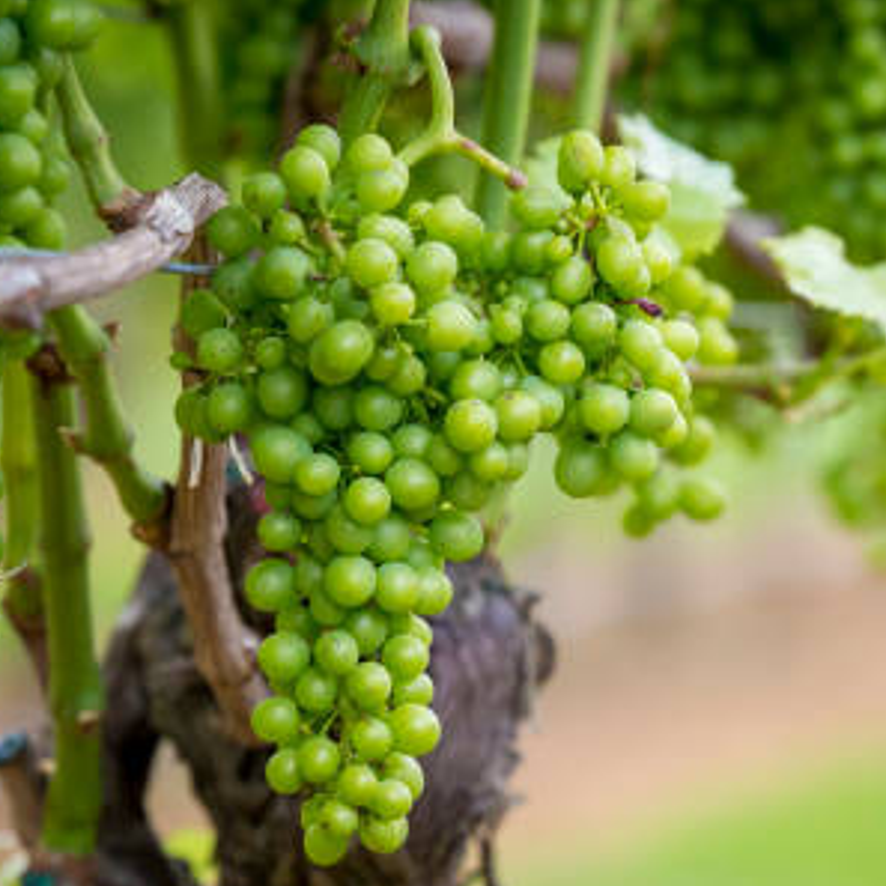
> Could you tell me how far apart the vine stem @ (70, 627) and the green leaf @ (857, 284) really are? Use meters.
0.191 m
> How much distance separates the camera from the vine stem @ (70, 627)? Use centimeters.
54.9 cm
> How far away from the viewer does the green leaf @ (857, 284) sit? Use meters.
0.559 m
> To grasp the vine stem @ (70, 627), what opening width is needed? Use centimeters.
1.1 cm
